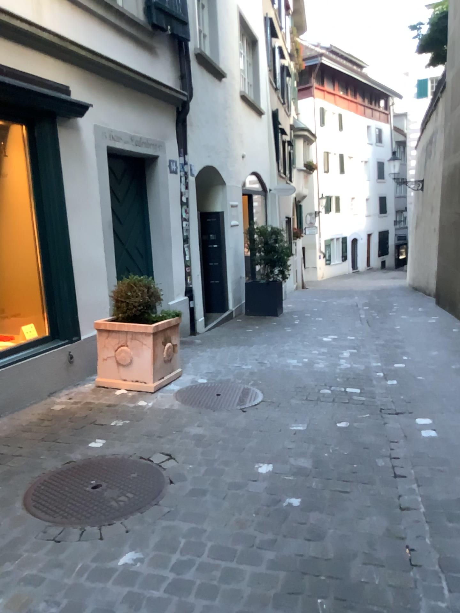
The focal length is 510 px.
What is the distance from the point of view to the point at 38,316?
183 inches

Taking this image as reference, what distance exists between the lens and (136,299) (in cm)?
420

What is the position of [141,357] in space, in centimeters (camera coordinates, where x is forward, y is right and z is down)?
(412, -71, 46)

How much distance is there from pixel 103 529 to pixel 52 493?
47 cm

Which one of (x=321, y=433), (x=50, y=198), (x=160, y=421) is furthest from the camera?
(x=50, y=198)

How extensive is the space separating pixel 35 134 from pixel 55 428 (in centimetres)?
227

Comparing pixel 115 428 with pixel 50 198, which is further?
pixel 50 198

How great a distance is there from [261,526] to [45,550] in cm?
88

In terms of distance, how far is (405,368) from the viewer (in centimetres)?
484

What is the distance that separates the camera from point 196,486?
2555mm

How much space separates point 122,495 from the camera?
2486 millimetres

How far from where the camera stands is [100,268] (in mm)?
4820

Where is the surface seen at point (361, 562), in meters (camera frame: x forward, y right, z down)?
(1.93, 0.50, 1.00)

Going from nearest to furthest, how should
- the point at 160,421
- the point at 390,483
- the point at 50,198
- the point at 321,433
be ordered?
the point at 390,483 → the point at 321,433 → the point at 160,421 → the point at 50,198

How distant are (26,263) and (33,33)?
6.05 ft

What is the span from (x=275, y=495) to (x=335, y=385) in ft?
6.60

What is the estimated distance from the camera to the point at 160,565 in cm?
193

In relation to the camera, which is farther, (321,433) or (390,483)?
(321,433)

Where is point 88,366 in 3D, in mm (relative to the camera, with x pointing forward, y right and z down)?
(4484, -1241, 589)

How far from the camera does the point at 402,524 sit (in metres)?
2.18

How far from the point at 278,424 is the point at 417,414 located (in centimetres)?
100

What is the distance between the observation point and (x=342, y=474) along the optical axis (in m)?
2.66
